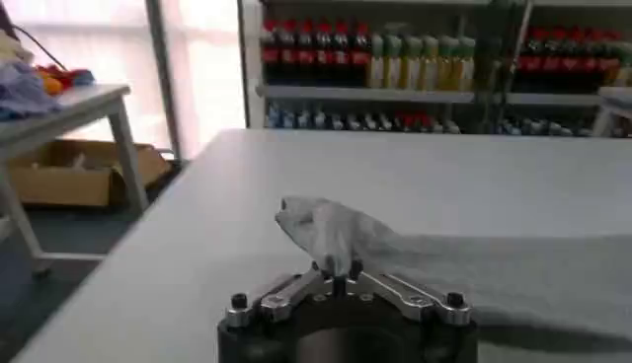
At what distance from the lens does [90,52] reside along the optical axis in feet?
6.217

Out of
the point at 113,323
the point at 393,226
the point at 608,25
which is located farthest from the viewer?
the point at 608,25

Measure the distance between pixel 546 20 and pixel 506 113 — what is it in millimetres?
442

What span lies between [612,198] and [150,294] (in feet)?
1.745

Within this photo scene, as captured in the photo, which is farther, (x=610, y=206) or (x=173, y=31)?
(x=173, y=31)

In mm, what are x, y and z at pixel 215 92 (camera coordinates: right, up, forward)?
(-613, 565, 1968)

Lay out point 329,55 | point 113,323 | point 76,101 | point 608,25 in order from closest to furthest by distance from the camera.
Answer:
point 113,323 < point 76,101 < point 329,55 < point 608,25

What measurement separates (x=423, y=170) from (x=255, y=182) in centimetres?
24.0

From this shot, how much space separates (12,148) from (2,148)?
19 mm

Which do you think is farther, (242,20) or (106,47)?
(106,47)

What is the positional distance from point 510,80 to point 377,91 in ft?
1.587

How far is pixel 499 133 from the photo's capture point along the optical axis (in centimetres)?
141.9

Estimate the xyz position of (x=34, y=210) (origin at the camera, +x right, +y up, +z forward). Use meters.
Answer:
(-1.569, -0.140, 1.792)

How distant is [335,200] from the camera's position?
1.274 ft

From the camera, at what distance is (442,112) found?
5.027 ft

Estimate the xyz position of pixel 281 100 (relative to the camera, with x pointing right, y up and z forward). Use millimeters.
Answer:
(-171, 418, 1594)

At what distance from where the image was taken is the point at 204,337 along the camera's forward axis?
21.9 centimetres

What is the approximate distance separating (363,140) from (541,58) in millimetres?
1148

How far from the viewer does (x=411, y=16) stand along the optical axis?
4.924ft

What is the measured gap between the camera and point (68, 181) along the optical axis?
5.592 ft

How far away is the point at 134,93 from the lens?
1.997m

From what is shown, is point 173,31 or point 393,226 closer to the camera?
point 393,226

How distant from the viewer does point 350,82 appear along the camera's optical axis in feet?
4.391
